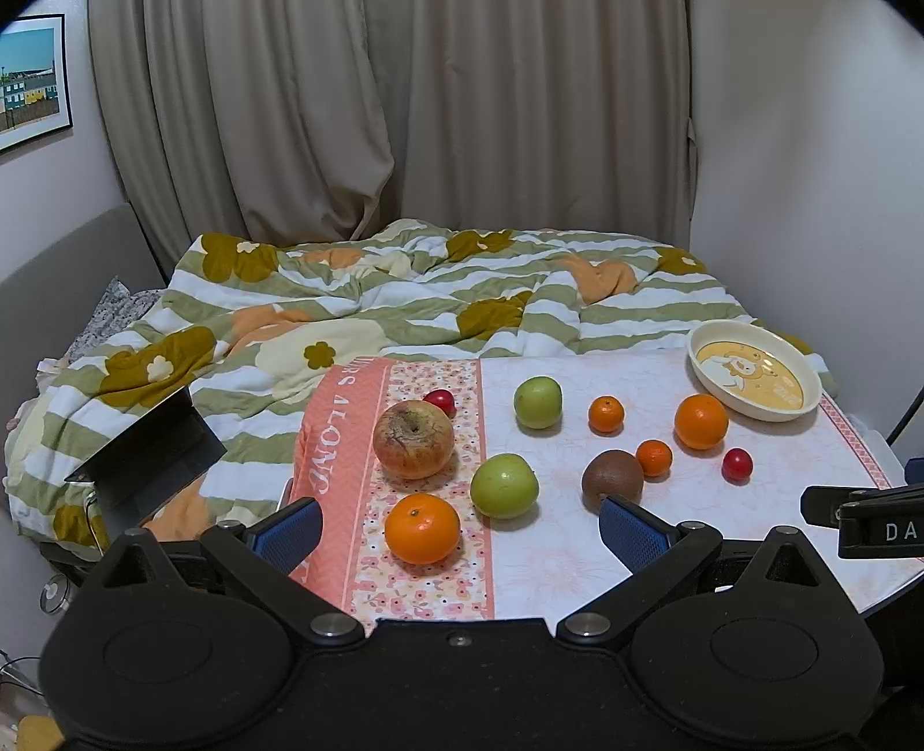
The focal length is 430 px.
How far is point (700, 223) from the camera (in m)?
1.314
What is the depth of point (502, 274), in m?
1.124
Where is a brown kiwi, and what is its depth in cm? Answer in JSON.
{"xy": [614, 473], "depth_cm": 34.1}
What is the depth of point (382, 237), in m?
1.369
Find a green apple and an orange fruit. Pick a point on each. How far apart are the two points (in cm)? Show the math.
Green apple: at (505, 486), depth ≈ 33.4 cm
Orange fruit: at (421, 525), depth ≈ 31.3 cm
Difference across the image ≈ 6.9 cm
Depth difference = 33.4 − 31.3 = 2.1 cm
Distance = √(difference across the image² + depth difference²) = √(6.9² + 2.1²) = 7.2 cm
